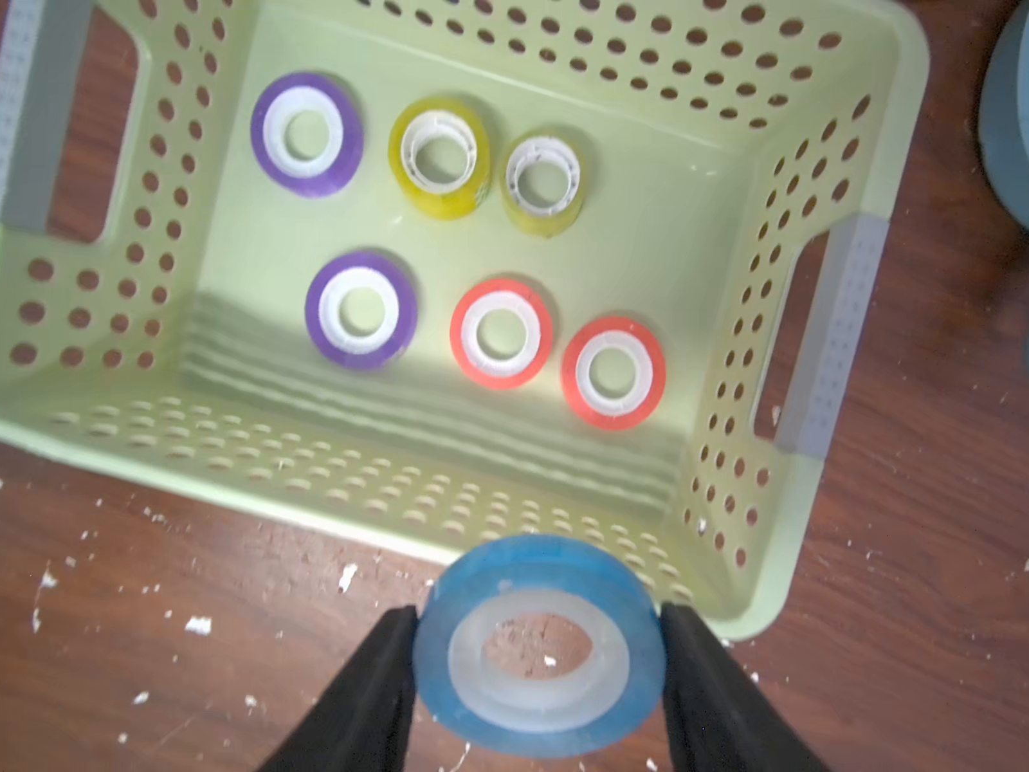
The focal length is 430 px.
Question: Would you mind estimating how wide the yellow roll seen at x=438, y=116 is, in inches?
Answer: 2.0 inches

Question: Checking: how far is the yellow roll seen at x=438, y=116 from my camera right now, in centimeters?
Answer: 21.6 centimeters

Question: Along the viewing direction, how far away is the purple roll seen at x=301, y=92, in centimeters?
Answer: 21.9 centimeters

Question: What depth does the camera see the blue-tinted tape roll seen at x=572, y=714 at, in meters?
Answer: 0.092 meters

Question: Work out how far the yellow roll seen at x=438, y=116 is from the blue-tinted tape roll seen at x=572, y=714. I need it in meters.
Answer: 0.234 meters

